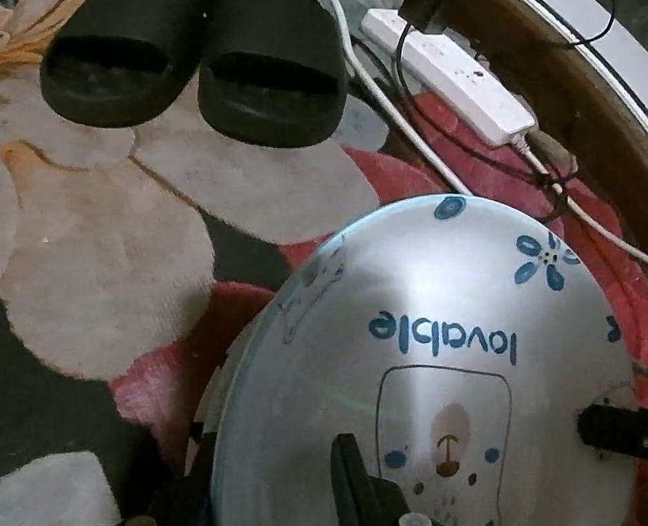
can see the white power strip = 1
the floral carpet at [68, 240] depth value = 18.3 centimetres
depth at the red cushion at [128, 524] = Not in this picture
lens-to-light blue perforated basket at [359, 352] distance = No light blue perforated basket visible
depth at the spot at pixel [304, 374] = 12.2 centimetres
